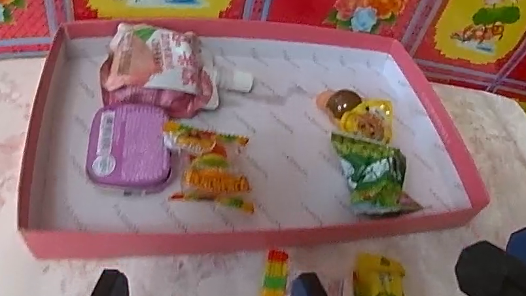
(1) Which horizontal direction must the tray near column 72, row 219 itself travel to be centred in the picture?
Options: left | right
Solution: right
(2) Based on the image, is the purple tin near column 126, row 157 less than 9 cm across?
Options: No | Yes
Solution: Yes
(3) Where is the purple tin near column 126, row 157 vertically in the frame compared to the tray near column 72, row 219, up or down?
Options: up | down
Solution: up
